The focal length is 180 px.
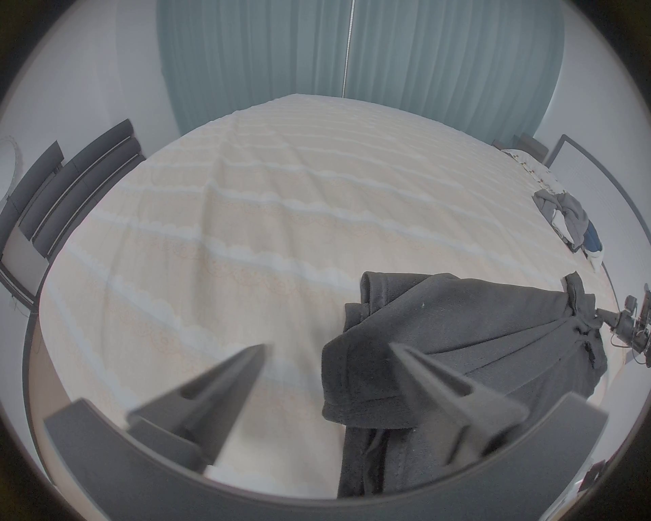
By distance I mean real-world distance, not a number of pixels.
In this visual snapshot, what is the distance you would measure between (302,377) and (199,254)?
13.0 centimetres

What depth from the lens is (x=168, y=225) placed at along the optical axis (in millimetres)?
156

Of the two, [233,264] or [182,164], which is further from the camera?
[182,164]

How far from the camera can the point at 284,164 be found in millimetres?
235

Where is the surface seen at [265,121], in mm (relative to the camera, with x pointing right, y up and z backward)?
(-159, 378, -387)

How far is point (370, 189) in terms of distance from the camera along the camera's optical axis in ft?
0.70

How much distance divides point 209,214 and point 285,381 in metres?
0.17

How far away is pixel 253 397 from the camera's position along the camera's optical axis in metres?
0.09

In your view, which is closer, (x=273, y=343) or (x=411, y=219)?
(x=273, y=343)

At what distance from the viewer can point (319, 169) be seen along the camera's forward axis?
231mm

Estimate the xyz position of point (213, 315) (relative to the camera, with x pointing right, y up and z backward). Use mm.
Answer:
(-79, -39, -110)

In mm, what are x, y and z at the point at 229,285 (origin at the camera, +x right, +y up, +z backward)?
(-73, -19, -126)

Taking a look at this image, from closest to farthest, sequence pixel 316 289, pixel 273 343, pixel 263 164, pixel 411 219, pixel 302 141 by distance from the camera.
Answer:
1. pixel 273 343
2. pixel 316 289
3. pixel 411 219
4. pixel 263 164
5. pixel 302 141

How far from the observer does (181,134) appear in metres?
1.28

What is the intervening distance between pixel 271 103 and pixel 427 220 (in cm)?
84.0

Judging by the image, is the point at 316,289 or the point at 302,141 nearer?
the point at 316,289

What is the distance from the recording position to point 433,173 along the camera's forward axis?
267 mm

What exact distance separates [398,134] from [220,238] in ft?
1.65

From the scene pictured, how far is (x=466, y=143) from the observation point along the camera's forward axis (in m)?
0.53

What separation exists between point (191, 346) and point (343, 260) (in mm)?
133

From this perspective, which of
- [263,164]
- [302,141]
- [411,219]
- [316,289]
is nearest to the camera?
[316,289]

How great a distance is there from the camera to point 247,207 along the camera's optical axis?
0.18m

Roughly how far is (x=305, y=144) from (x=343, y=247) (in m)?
0.24
